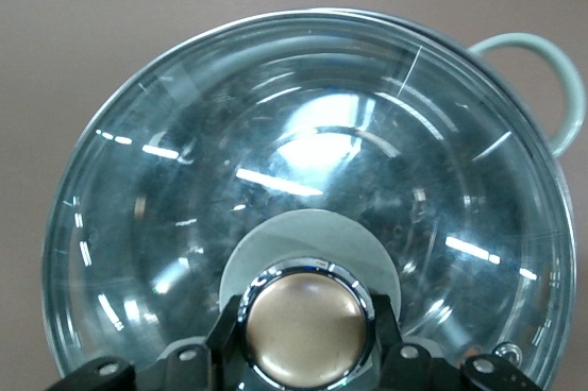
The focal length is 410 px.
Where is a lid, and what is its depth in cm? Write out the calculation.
Position in the image: (354, 115)
Opposite edges: (60, 186), (567, 202)
Size in pixels = √((567 - 60)² + (202 - 186)²) = 507 px
Real size ≈ 22.7 cm
Depth = focal length × real size / size in pixels = 410 × 22.7 / 507 = 18.4 cm
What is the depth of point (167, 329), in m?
0.21
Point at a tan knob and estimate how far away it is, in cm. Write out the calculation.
Position in the image: (306, 329)
Opposite edges: (264, 372), (347, 290)
Size in pixels = √((347 - 264)² + (372 - 290)²) = 117 px
Real size ≈ 3.8 cm
Depth = focal length × real size / size in pixels = 410 × 3.8 / 117 = 13.3 cm
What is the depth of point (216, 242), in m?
0.21
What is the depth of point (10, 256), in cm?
33.1
